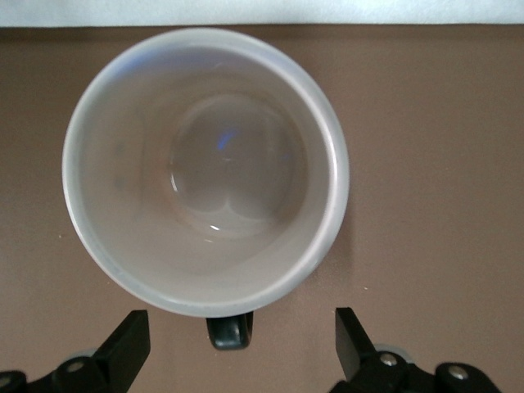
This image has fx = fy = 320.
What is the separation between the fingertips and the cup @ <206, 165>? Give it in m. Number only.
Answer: 0.087
